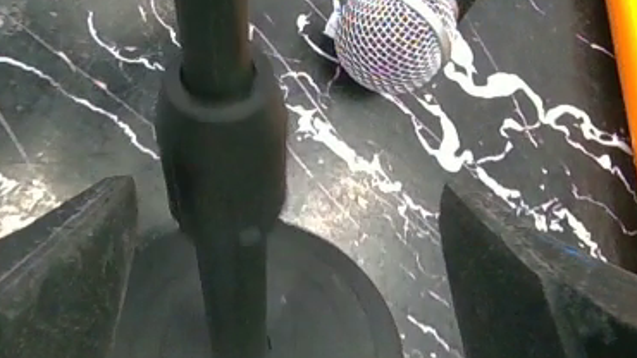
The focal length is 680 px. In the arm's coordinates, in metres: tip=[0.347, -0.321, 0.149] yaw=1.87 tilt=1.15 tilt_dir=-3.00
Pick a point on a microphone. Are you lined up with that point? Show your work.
Microphone: at (395, 30)
Where the gripper would land if lowered vertically: (180, 234)
Error right in the image ≈ 0.073 m
Error up in the image ≈ 0.079 m
Image right, in the arm's axes = (cos(yaw), sin(yaw)) = (cos(1.87), sin(1.87)) = (-0.295, 0.956)
Image up, in the arm's axes = (-sin(yaw), cos(yaw)) = (-0.956, -0.295)
Move = error right × image right + error up × image up = 0.073 × (-0.295, 0.956) + 0.079 × (-0.956, -0.295) = (-0.097, 0.046) m
New position = tip + move = (0.347, -0.321) + (-0.097, 0.046) = (0.250, -0.275) m
Distance to move = √((-0.097)² + 0.046²) = 0.107 m
Lined up (within 0.02 m)? 0.107 ≥ 0.02, so no
